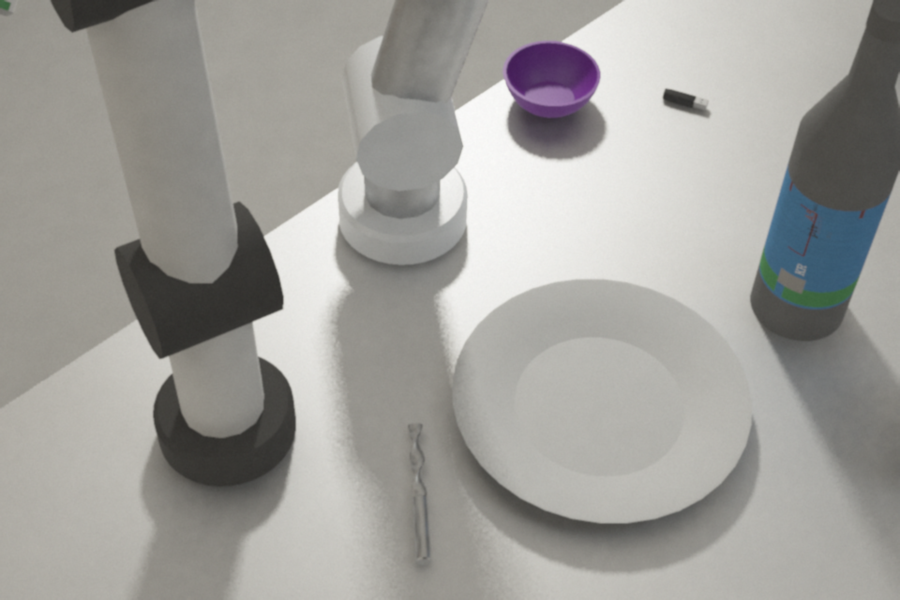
20 centimeters: is the bowl at pixel <551, 78> wider than that?

Nope.

I want to know how far the bottle is from the camera. Measure in centimeters.

Around 96.8 centimeters.

Ignore everything else; how wide is the plate at pixel <602, 400> in centimeters?

Around 22.3 centimeters.

Which one is more distant from the lens: the drill bit or the bowl at pixel <551, 78>?

The bowl.

